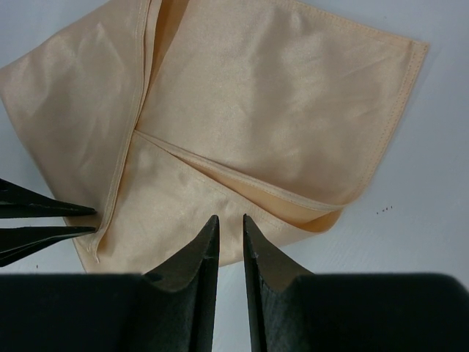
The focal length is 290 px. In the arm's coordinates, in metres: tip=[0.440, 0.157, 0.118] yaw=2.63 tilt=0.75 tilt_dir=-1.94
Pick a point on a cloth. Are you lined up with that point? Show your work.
Cloth: pixel (163, 115)
Going straight down, the gripper lands at: (245, 186)
Offset right in the image ≈ -0.072 m
Offset up in the image ≈ 0.061 m
Image right, in the arm's axes = (cos(yaw), sin(yaw)) = (cos(2.63), sin(2.63)) = (-0.872, 0.490)
Image up, in the arm's axes = (-sin(yaw), cos(yaw)) = (-0.490, -0.872)
Move = offset right × image right + offset up × image up = -0.072 × (-0.872, 0.490) + 0.061 × (-0.490, -0.872) = (0.033, -0.088) m
Goal = tip + move = (0.440, 0.157) + (0.033, -0.088) = (0.473, 0.069) m
Length of the move = √(0.033² + (-0.088)²) = 0.094 m
Lined up (within 0.02 m)? 0.094 ≥ 0.02, so no
